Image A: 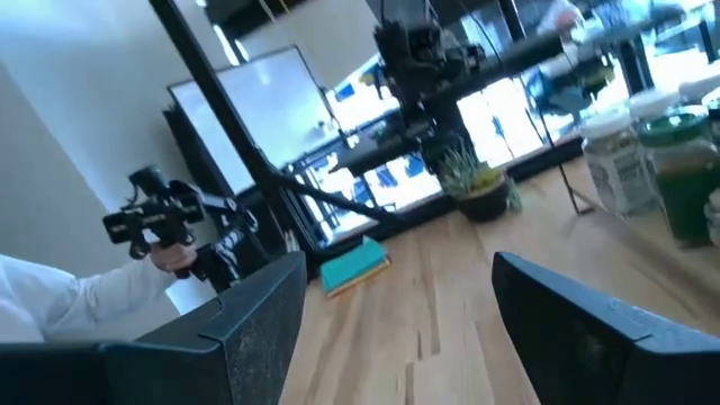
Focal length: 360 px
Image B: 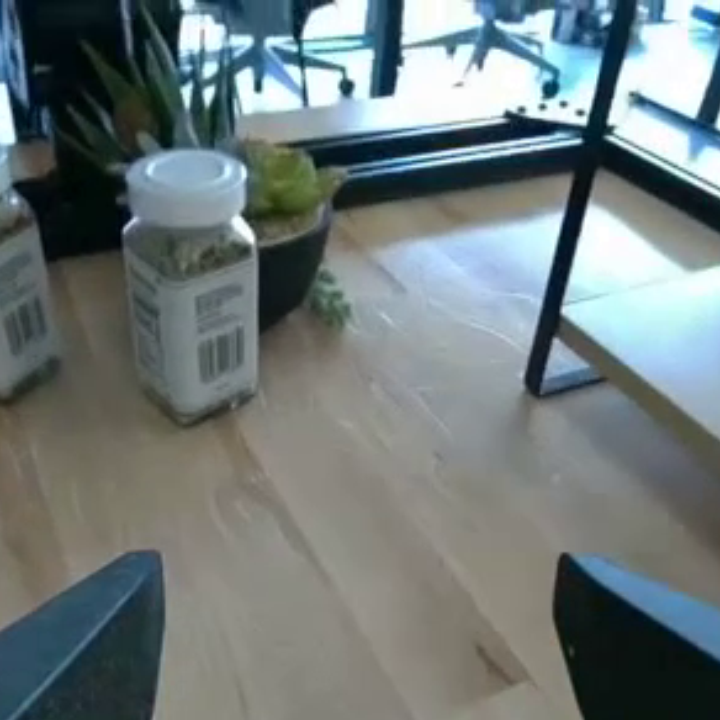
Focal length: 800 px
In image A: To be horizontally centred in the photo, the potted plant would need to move left.
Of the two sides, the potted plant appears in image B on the left.
